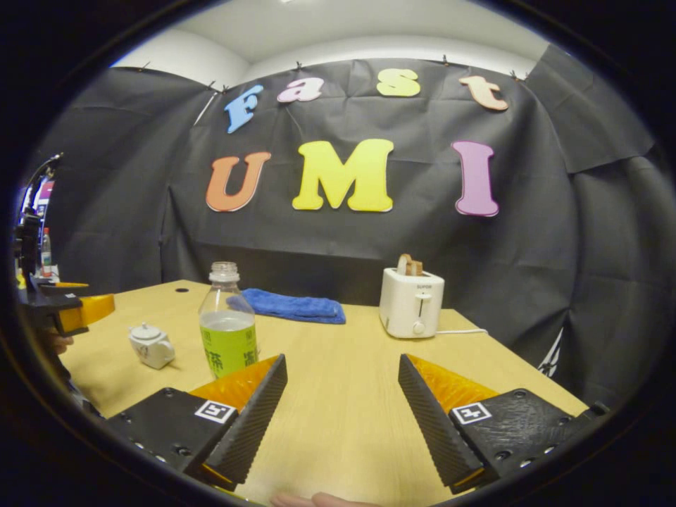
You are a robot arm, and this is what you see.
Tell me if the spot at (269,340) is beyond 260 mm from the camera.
Yes
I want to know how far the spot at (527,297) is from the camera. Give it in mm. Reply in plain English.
The spot at (527,297) has a depth from the camera of 544 mm.
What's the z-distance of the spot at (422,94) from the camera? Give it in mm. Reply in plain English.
Along the camera's viewing axis, the spot at (422,94) is 675 mm out.
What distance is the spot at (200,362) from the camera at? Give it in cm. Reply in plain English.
In camera coordinates, the spot at (200,362) has a depth of 29.7 cm.
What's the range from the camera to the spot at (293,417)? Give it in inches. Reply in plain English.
Measured from the camera, the spot at (293,417) is 8.1 in away.
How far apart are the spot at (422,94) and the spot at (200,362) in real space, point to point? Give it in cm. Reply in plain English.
Taking depth into account, the spot at (422,94) and the spot at (200,362) are 120.5 cm apart.
